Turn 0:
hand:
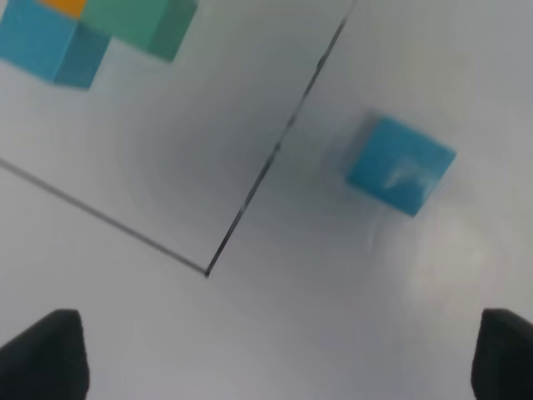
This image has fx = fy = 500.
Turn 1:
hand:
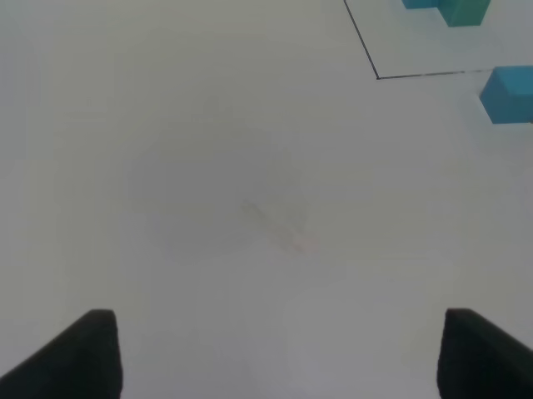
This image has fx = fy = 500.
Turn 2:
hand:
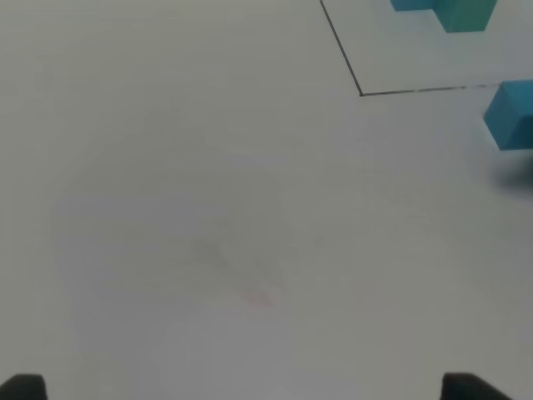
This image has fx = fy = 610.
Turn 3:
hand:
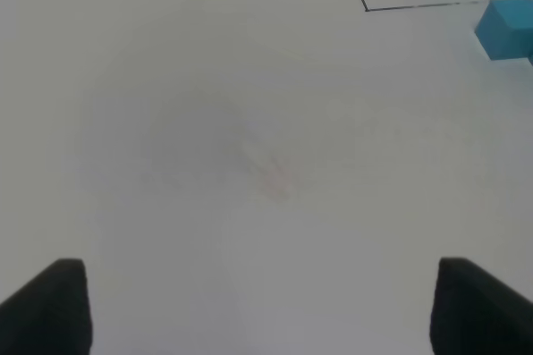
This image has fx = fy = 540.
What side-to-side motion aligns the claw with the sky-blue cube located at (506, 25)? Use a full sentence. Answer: The arm's lateral step to align the jaws with the sky-blue cube located at (506, 25) is 22.6 cm right.
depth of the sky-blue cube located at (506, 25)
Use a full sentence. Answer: The image puts the sky-blue cube located at (506, 25) at a depth of 48.8 cm.
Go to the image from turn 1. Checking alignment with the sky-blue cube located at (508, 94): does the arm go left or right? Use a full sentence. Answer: The lateral correction needed for the sky-blue cube located at (508, 94) is to the right.
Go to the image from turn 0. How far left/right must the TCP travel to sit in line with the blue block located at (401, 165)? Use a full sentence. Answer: The lateral shift required before the jaws line up with the blue block located at (401, 165) is 6.3 cm right.
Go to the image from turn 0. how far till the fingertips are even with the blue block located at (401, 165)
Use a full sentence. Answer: In the gripper's forward direction, the gap from the tips to the blue block located at (401, 165) measures 13.8 cm.
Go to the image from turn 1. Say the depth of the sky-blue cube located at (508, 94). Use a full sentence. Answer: From the lens, the sky-blue cube located at (508, 94) is about 48.7 cm away.
